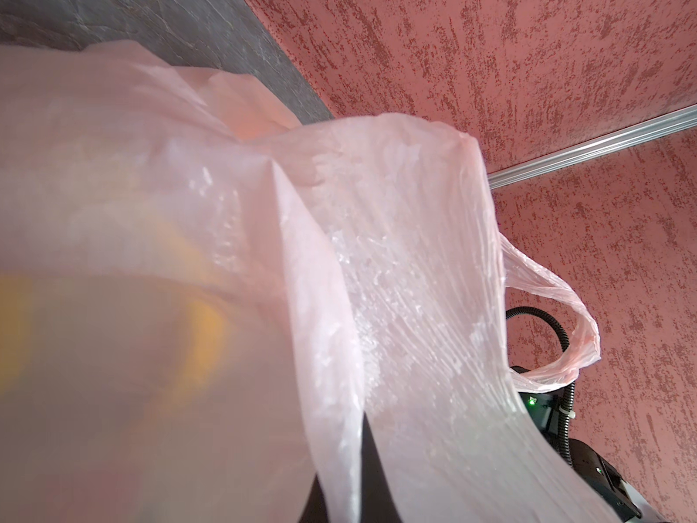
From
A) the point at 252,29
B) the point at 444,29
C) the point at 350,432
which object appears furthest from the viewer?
the point at 444,29

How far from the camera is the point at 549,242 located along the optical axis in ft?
2.563

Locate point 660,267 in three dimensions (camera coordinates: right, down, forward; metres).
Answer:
(0.710, 0.012, 0.667)

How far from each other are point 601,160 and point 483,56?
0.502 meters

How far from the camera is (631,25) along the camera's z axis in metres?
0.480

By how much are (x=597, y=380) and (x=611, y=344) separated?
84mm

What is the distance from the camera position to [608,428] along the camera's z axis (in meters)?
0.648

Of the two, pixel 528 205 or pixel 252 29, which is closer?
pixel 252 29

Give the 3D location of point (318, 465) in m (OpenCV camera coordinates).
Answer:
(-0.008, 0.048, 0.074)

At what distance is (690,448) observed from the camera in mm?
586

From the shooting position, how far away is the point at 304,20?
0.443 metres

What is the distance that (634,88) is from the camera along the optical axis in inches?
23.86

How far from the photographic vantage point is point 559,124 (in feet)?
2.271

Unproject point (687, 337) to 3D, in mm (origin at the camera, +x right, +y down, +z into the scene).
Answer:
(719, 150, 623)

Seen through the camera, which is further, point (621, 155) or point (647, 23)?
point (621, 155)

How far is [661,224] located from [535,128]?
35.8cm

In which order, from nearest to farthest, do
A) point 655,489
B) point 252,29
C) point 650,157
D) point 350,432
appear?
1. point 350,432
2. point 252,29
3. point 655,489
4. point 650,157

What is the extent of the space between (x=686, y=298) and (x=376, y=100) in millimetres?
777

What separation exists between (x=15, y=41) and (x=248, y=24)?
28.0 cm

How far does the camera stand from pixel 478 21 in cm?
45.7

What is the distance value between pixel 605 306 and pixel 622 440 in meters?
0.269

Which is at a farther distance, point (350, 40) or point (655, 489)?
point (655, 489)

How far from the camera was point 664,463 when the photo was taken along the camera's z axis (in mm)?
597
